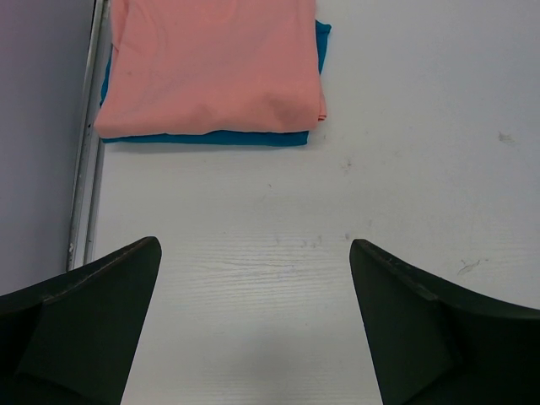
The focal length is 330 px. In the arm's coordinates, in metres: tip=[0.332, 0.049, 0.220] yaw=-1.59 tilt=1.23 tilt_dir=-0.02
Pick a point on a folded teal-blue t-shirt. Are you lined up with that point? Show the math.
Folded teal-blue t-shirt: pixel (212, 137)
Where the gripper would land if lowered straight down: (261, 291)
Gap right in the image ≈ -0.058 m
Gap up in the image ≈ 0.166 m
Image right, in the arm's axes = (cos(yaw), sin(yaw)) = (cos(-1.59), sin(-1.59)) = (-0.019, -1.000)
Image up, in the arm's axes = (-sin(yaw), cos(yaw)) = (1.000, -0.019)
Move = gap right * image right + gap up * image up = -0.058 * (-0.019, -1.000) + 0.166 * (1.000, -0.019) = (0.167, 0.055) m
New position = tip + move = (0.332, 0.049) + (0.167, 0.055) = (0.499, 0.104) m
Distance to move = sqrt(0.167^2 + 0.055^2) = 0.176 m
Lined up (within 0.02 m)? 0.176 >= 0.02, so no
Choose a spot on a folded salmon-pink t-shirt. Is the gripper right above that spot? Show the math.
Folded salmon-pink t-shirt: pixel (212, 67)
Where the gripper would land if lowered straight down: (261, 291)
Gap right in the image ≈ -0.054 m
Gap up in the image ≈ 0.219 m
Image right, in the arm's axes = (cos(yaw), sin(yaw)) = (cos(-1.59), sin(-1.59)) = (-0.019, -1.000)
Image up, in the arm's axes = (-sin(yaw), cos(yaw)) = (1.000, -0.019)
Move = gap right * image right + gap up * image up = -0.054 * (-0.019, -1.000) + 0.219 * (1.000, -0.019) = (0.220, 0.050) m
New position = tip + move = (0.332, 0.049) + (0.220, 0.050) = (0.552, 0.099) m
Distance to move = sqrt(0.220^2 + 0.050^2) = 0.226 m
Lined up (within 0.02 m)? 0.226 >= 0.02, so no
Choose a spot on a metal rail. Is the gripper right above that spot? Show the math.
Metal rail: pixel (84, 168)
Where the gripper would land if lowered straight down: (261, 291)
Gap right in the image ≈ -0.227 m
Gap up in the image ≈ 0.152 m
Image right, in the arm's axes = (cos(yaw), sin(yaw)) = (cos(-1.59), sin(-1.59)) = (-0.019, -1.000)
Image up, in the arm's axes = (-sin(yaw), cos(yaw)) = (1.000, -0.019)
Move = gap right * image right + gap up * image up = -0.227 * (-0.019, -1.000) + 0.152 * (1.000, -0.019) = (0.156, 0.224) m
New position = tip + move = (0.332, 0.049) + (0.156, 0.224) = (0.488, 0.273) m
Distance to move = sqrt(0.156^2 + 0.224^2) = 0.273 m
Lined up (within 0.02 m)? 0.273 >= 0.02, so no
